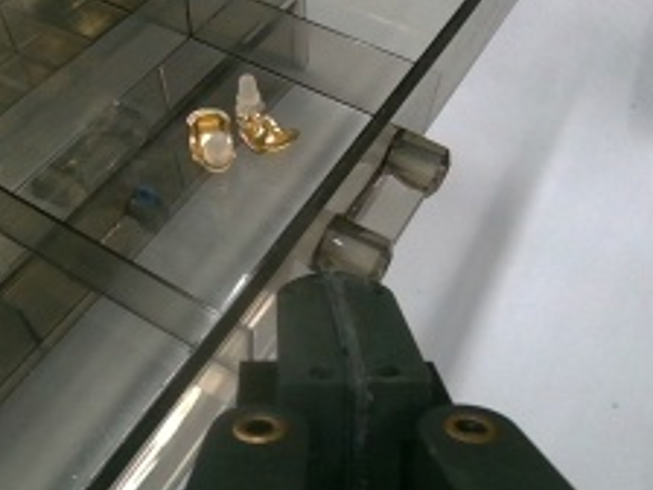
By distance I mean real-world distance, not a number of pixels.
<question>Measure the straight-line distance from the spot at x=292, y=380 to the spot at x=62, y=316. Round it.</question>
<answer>0.14 meters</answer>
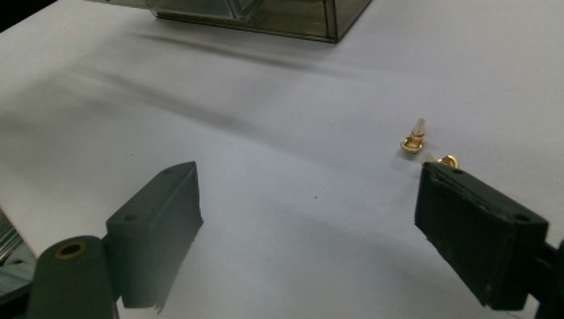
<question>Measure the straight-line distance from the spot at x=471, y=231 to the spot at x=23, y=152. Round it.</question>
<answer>0.31 meters</answer>
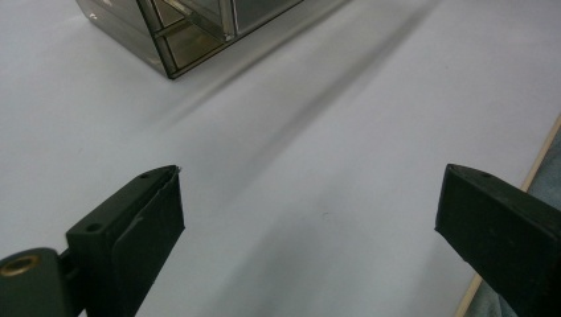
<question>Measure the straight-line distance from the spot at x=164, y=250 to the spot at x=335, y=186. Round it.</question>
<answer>0.11 meters</answer>
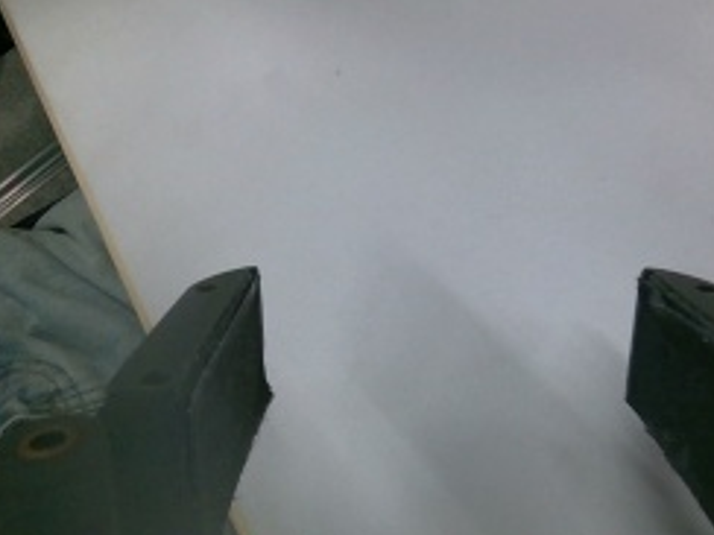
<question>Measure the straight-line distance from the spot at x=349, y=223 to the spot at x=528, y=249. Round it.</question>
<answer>0.04 meters</answer>
